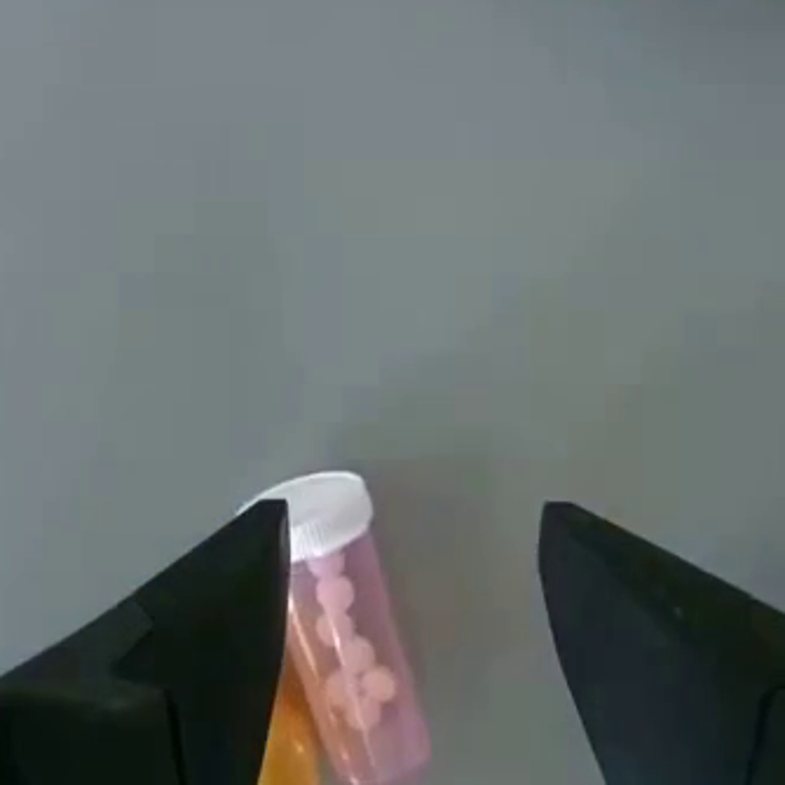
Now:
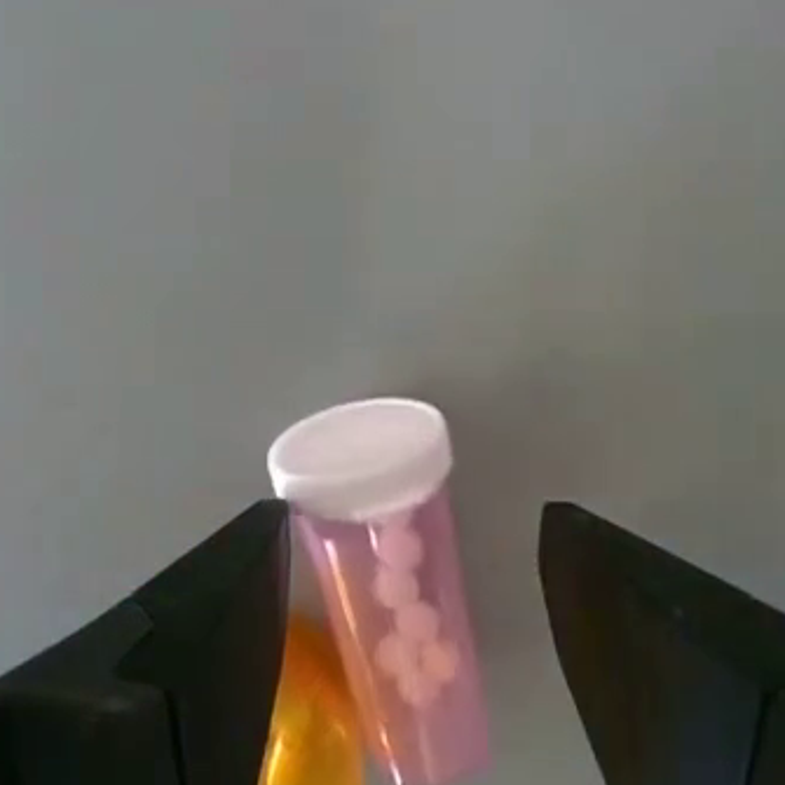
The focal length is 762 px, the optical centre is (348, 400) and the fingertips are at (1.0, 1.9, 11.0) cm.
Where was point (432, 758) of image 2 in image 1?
[380, 767]
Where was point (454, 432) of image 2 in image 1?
[373, 493]
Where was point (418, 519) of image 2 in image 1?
[348, 567]
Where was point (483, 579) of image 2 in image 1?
[411, 619]
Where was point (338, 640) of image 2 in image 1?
[298, 671]
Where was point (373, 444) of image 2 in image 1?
[310, 505]
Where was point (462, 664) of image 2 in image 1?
[401, 686]
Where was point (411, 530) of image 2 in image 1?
[343, 577]
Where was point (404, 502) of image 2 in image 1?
[337, 546]
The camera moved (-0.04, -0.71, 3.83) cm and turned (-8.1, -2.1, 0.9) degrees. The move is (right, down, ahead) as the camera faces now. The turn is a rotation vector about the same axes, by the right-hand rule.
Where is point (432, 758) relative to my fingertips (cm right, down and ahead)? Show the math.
Match in image 1: (380, 767)
Lens distortion: small
Corrected for the turn = (380, 767) rotated by (8.1, 2.1, -0.9) degrees = (410, 642)
Shift in y = 642 - 758 = -116 px
Pixels from centre = 642 - 400 = 242 px
Depth = (focal length * move down - pixels from centre * move ahead) / shift = (762 * (-0.71) - 242 * 3.83) / (-116) = (-541.02 - 926.86) / (-116) = -1467.88 / (-116) = 12.7 cm
Right of the camera = (x - centre x) * depth / focal length = (432 - 348) * 12.7 / 762 = 1.4 cm
Down from the camera = (y - centre y) * depth / focal length = (758 - 400) * 12.7 / 762 = 6.0 cm
Offset = (right, down, depth) - fingertips = (1.4, 6.0, 12.7) - (1.0, 1.9, 11.0) = (0.4, 4.1, 1.7) cm
Would closing now pinch that exact spot? no
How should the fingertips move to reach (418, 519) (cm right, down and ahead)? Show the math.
Match in image 1: (348, 567)
Lens distortion: small
Corrected for the turn = (348, 567) rotated by (8.1, 2.1, -0.9) degrees = (377, 457)
Shift in y = 457 - 519 = -62 px
Pixels from centre = 457 - 400 = 57 px
Depth = (focal length * move down - pixels from centre * move ahead) / shift = (762 * (-0.71) - 57 * 3.83) / (-62) = (-541.02 - 218.31) / (-62) = -759.33 / (-62) = 12.2 cm
Right of the camera = (x - centre x) * depth / focal length = (418 - 348) * 12.2 / 762 = 1.1 cm
Down from the camera = (y - centre y) * depth / focal length = (519 - 400) * 12.2 / 762 = 1.9 cm
Offset = (right, down, depth) - fingertips = (1.1, 1.9, 12.2) - (1.0, 1.9, 11.0) = (0.1, 0.0, 1.2) cm
Would closing now pinch that exact spot? maybe
